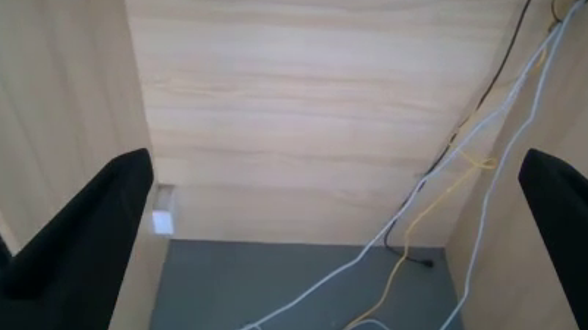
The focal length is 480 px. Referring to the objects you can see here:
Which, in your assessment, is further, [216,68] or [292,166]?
[292,166]

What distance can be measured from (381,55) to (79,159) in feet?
1.732

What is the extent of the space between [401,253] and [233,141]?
528 millimetres

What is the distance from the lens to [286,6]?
828 millimetres

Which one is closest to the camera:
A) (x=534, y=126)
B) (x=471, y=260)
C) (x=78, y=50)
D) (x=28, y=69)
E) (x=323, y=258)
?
(x=28, y=69)

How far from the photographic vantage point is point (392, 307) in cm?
115.2

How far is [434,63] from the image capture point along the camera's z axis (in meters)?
0.901

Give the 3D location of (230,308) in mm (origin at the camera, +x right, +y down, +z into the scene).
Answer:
(-143, 332, 1128)

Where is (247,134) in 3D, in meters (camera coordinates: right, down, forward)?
(-0.094, -0.059, 1.013)

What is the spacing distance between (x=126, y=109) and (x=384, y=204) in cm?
61.5

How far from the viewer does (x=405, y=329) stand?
44.08 inches

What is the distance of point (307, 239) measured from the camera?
1.257m

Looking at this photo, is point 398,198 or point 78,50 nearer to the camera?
point 78,50

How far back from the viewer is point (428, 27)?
2.799ft

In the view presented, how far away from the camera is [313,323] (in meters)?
1.115

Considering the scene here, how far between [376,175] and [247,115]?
0.320m

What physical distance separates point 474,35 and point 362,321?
0.657 meters

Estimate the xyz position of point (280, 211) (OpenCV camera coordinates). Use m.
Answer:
(-0.030, 0.116, 1.182)

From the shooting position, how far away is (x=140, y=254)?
38.95 inches

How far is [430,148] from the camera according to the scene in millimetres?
1043

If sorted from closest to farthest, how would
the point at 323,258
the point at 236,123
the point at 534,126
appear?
the point at 534,126 < the point at 236,123 < the point at 323,258

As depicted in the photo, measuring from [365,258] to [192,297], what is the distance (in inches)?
16.92

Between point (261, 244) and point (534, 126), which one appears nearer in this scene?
point (534, 126)
